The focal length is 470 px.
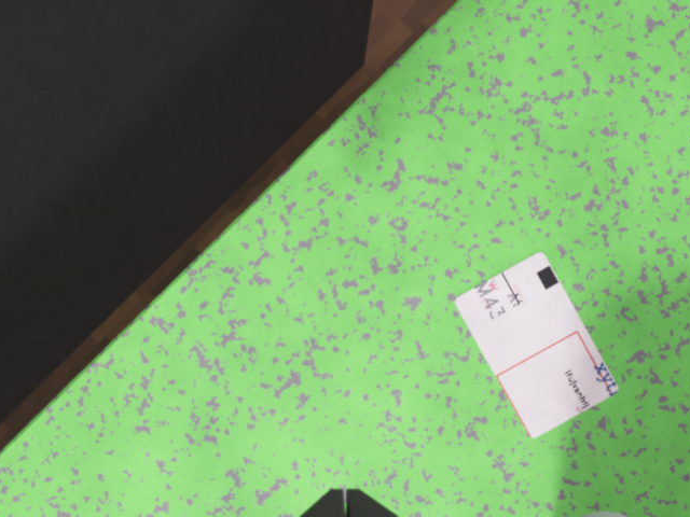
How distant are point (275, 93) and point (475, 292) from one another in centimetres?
72.3

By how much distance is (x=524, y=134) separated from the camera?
0.254 metres

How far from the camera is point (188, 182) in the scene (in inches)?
34.65

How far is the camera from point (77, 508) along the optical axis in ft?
0.827

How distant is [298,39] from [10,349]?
748mm

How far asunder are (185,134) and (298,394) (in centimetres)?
57.1

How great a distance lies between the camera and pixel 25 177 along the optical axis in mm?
493

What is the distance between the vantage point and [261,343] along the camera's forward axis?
253 millimetres

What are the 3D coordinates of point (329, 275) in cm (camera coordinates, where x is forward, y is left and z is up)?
(25.3, 0.9, -0.9)

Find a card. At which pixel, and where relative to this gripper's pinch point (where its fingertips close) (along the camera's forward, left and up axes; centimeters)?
(536,345), offset (11.6, -10.2, 2.6)

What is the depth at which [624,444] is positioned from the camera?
25.7cm

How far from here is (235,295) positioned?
9.92 inches

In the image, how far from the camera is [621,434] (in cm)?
25.7

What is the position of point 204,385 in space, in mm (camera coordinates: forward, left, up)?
(252, 76, -68)

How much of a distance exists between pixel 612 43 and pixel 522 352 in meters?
0.171
